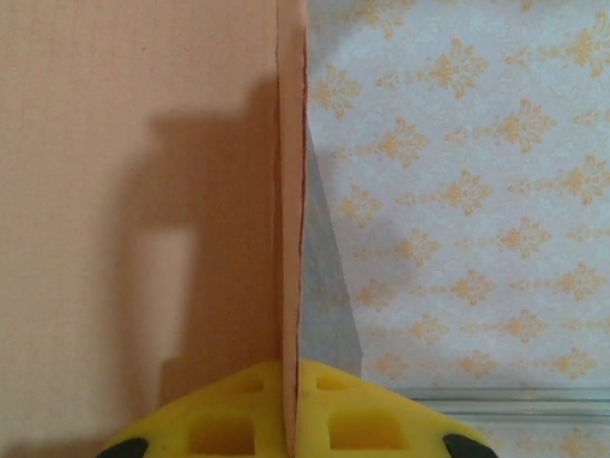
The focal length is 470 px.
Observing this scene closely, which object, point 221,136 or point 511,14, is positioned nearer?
point 221,136

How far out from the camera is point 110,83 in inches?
4.29

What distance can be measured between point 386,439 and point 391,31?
442mm

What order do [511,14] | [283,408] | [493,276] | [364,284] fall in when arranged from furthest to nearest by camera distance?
1. [364,284]
2. [493,276]
3. [511,14]
4. [283,408]

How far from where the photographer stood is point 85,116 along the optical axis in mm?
108

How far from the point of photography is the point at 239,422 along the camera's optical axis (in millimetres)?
73

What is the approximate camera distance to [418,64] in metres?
0.46

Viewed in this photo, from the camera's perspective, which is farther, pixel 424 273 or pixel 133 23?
pixel 424 273

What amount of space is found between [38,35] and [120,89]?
27mm

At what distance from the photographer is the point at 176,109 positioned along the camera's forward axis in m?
0.11

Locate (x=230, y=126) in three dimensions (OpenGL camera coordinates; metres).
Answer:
(-0.018, 0.024, -0.109)

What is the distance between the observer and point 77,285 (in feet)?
0.34

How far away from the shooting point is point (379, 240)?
59.0 centimetres

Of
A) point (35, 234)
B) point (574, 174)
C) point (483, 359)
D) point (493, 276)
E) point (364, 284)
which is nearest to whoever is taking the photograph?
point (35, 234)

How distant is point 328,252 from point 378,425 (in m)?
0.47

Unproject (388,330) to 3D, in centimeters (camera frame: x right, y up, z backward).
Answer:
(11.8, -14.3, -67.6)

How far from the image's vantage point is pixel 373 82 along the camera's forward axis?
47.8cm

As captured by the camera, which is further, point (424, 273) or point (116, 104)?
point (424, 273)

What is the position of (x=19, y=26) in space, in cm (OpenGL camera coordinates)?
(-7.2, 5.1, -11.3)

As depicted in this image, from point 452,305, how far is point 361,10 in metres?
0.39

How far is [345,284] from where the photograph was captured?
63.1 cm

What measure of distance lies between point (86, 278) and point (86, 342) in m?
0.01

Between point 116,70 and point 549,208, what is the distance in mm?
529
